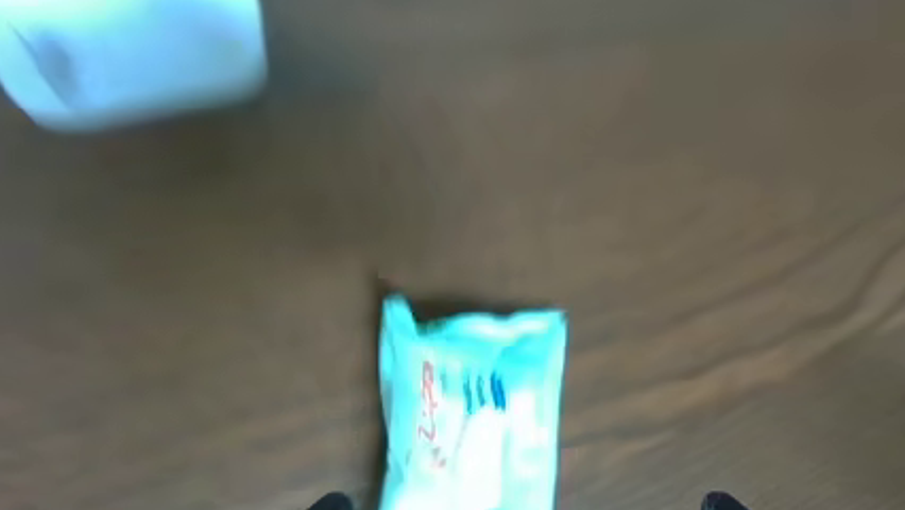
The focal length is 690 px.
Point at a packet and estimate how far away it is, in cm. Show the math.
Position in the image: (468, 462)
Endpoints: (380, 469), (556, 478)
Apparent size = √((556 - 380)² + (478 - 469)²) = 176 px
Real size ≈ 6.8 cm
Distance from the camera = focal length × real size / apparent size = 690 × 6.8 / 176 = 26.7 cm
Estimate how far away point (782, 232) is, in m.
0.365
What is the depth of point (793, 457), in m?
0.337
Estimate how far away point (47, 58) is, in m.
0.213
